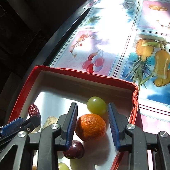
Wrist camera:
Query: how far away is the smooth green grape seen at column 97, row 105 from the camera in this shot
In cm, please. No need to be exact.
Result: 13 centimeters
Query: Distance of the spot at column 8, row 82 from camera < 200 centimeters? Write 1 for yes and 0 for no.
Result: 1
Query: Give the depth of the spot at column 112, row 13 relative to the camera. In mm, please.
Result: 242 millimeters
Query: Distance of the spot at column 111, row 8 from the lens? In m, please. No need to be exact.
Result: 0.25 meters
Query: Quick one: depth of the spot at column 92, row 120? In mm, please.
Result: 114 millimeters
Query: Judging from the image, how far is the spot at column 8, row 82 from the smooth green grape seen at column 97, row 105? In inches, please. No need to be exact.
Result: 64 inches
